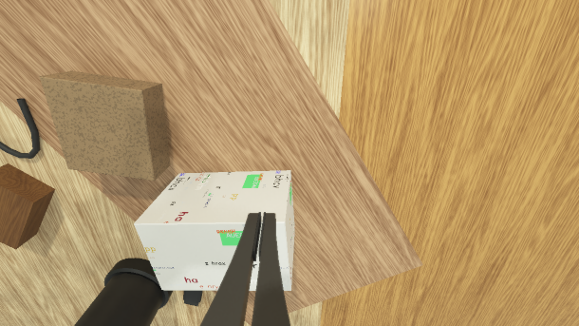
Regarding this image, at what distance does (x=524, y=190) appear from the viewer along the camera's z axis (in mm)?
1103

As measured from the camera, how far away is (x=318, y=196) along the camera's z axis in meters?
0.293

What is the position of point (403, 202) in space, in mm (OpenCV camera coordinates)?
(520, 181, 1167)

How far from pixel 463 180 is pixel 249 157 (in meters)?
1.142

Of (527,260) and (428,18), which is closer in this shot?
(428,18)

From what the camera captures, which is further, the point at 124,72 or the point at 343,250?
the point at 343,250

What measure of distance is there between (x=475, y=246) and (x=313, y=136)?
140.6cm

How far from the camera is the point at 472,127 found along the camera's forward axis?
99.2 cm

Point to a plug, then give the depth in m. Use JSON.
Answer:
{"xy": [192, 297], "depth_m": 0.372}

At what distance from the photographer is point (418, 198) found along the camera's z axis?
1.152 meters

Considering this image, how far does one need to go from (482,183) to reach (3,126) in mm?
1410

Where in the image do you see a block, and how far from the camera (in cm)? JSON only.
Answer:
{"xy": [15, 205], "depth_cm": 29.0}

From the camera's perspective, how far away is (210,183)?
0.865ft

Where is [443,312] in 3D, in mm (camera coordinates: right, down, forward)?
(897, 868, 1494)

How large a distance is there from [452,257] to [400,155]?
66.9cm

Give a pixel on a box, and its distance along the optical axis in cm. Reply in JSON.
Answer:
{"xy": [109, 124], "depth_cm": 23.0}

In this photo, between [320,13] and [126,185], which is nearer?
[320,13]

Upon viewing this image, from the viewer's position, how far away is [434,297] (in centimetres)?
144.0

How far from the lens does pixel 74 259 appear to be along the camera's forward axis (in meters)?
0.367

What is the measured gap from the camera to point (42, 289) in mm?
402
